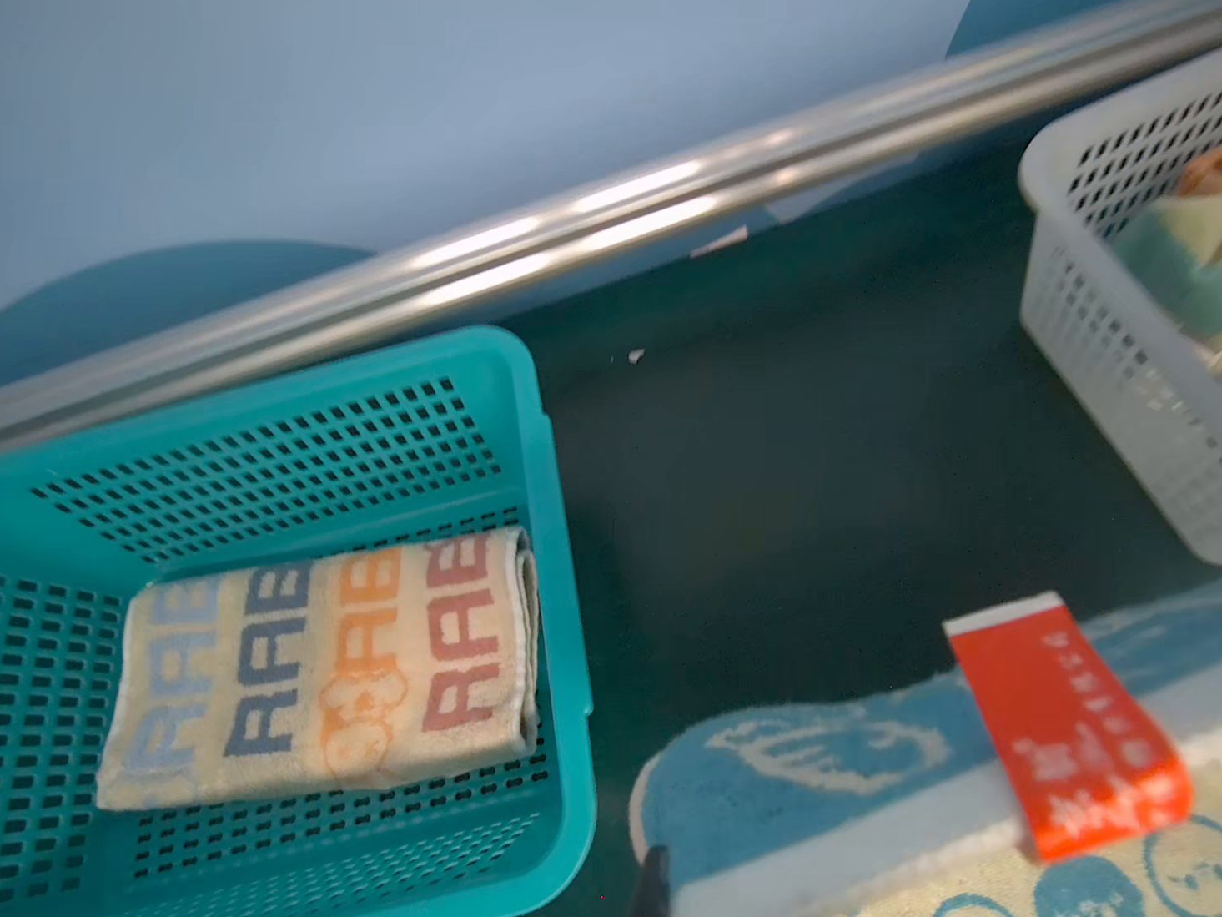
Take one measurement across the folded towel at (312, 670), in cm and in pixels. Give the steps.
Actual size ≈ 13.2 cm
Endpoints: (295, 563), (331, 790)
Size in the image = √((331 - 295)² + (790 - 563)²) = 230 px
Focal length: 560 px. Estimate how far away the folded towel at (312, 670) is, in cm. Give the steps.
Depth = focal length × actual size / size in the image = 560 × 13.2 / 230 = 32.1 cm
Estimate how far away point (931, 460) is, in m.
0.359
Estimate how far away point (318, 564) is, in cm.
35.5
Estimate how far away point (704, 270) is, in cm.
42.6
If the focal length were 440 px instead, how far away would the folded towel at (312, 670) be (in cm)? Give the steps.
Depth = focal length × actual size / size in the image = 440 × 13.2 / 230 = 25.3 cm
